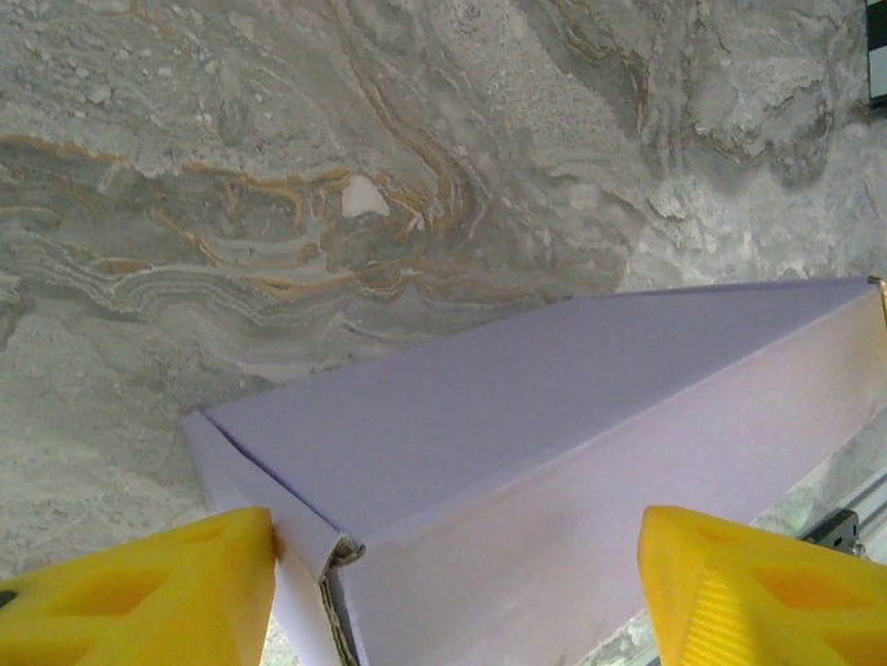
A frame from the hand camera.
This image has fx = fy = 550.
Q1. How far away from the fingertips is the box at (458, 486), in centimeters? Digits only.
A1. 0.9

